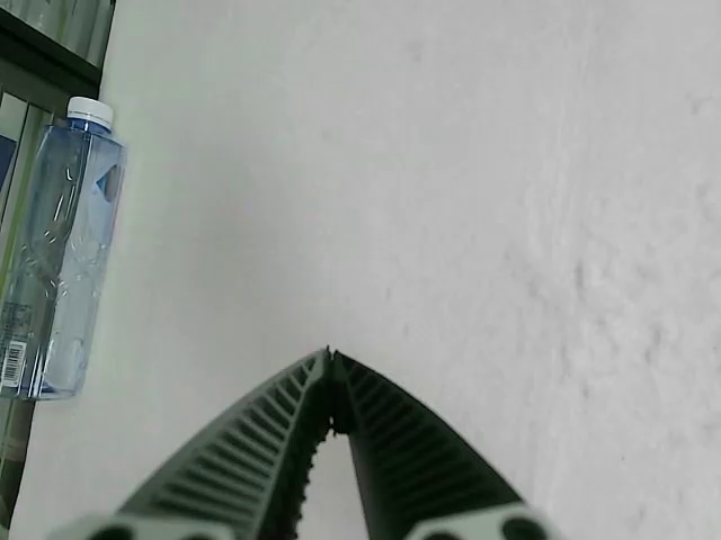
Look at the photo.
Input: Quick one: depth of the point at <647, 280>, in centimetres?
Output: The point at <647, 280> appears at a camera distance of 28.6 cm.
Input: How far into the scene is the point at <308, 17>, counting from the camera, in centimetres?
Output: The z-distance from the camera to the point at <308, 17> is 38.9 cm.
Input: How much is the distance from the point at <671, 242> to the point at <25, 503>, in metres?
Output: The point at <25, 503> lies at a distance from the point at <671, 242> of about 0.508 m.
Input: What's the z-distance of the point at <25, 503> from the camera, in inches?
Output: The point at <25, 503> lies at roughly 16.2 in from the camera.
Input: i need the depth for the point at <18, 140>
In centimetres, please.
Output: The z-distance from the camera to the point at <18, 140> is 44.5 cm.
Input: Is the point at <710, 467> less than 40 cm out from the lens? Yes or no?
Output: Yes
